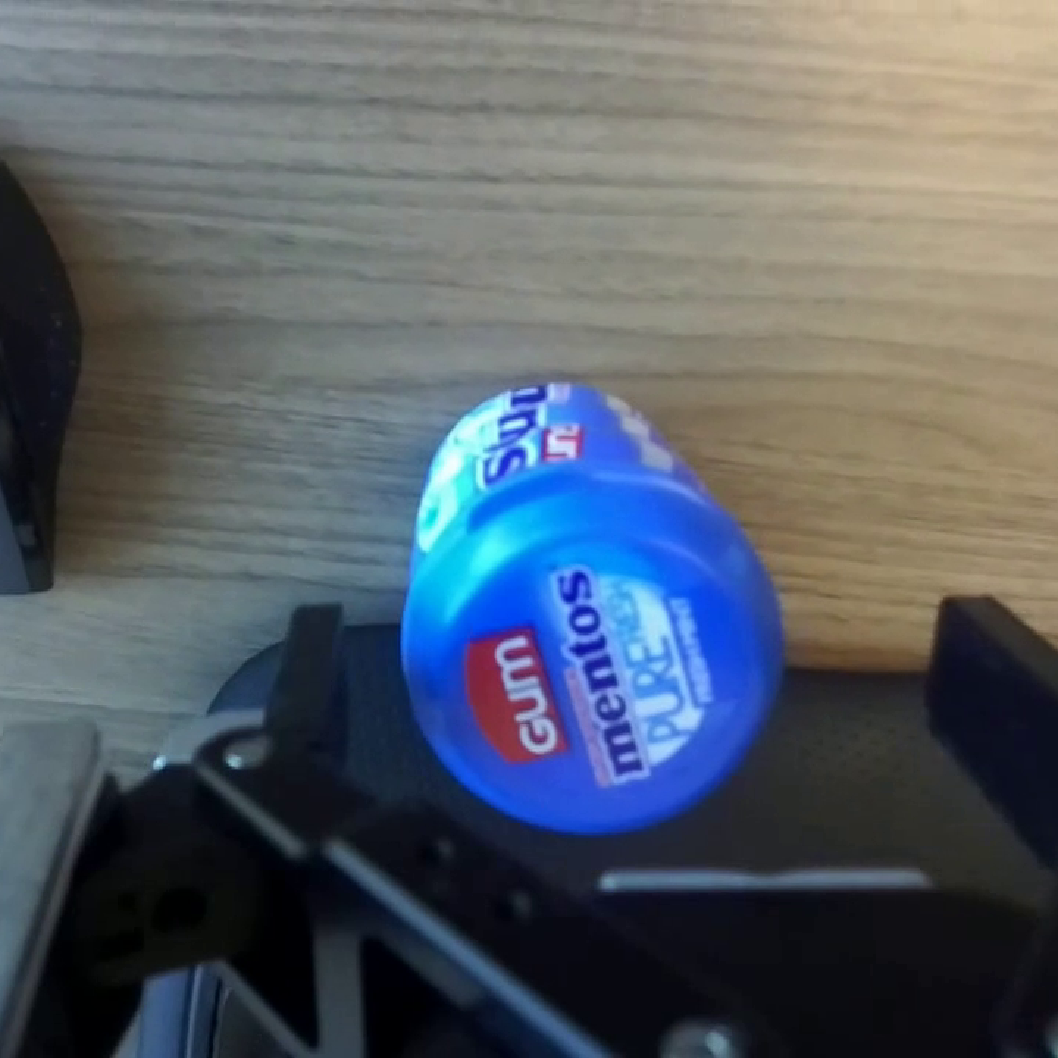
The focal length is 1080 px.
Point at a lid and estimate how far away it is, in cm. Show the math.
Location: (592, 663)
Opposite edges: (416, 710), (776, 609)
Size in the image = √((776 - 416)² + (710 - 609)²) = 374 px
Physical size ≈ 5.2 cm
Distance from the camera = focal length × physical size / size in the image = 1080 × 5.2 / 374 = 15.0 cm
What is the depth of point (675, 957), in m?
0.080
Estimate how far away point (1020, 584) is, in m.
0.248
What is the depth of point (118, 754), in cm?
27.1
